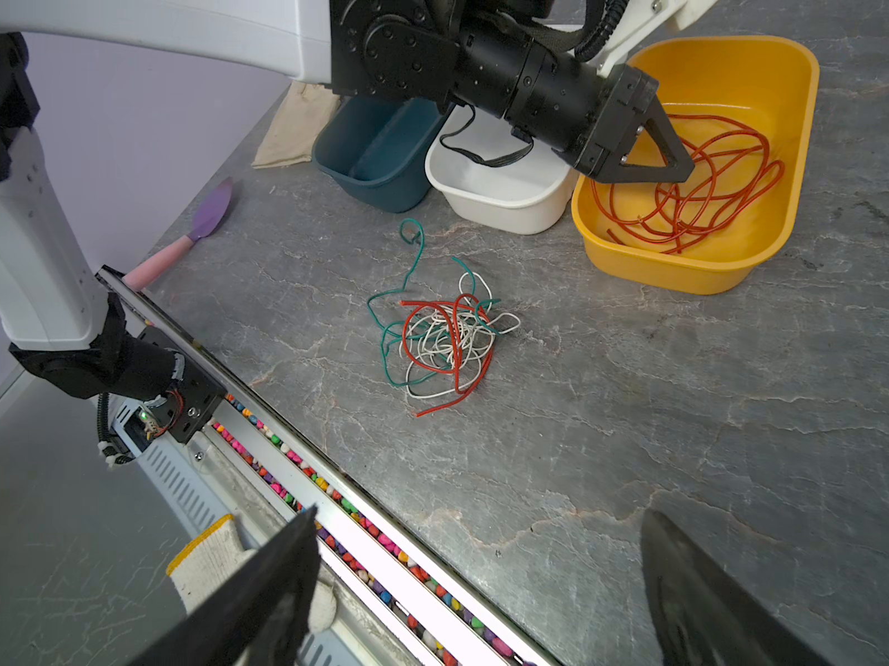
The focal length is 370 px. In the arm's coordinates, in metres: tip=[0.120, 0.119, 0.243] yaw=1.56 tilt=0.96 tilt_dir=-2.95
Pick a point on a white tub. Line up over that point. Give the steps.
White tub: at (507, 204)
Where the gripper would land: (557, 523)
Offset right in the image ≈ -0.016 m
Offset up in the image ≈ 0.254 m
Image right, in the arm's axes = (cos(yaw), sin(yaw)) = (cos(1.56), sin(1.56)) = (0.011, 1.000)
Image up, in the arm's axes = (-sin(yaw), cos(yaw)) = (-1.000, 0.011)
Move = offset right × image right + offset up × image up = -0.016 × (0.011, 1.000) + 0.254 × (-1.000, 0.011) = (-0.254, -0.013) m
New position = tip + move = (0.120, 0.119) + (-0.254, -0.013) = (-0.134, 0.106) m
Length of the move = √((-0.254)² + (-0.013)²) = 0.254 m
Lined up to begin with (within 0.02 m)? 0.254 ≥ 0.02, so no
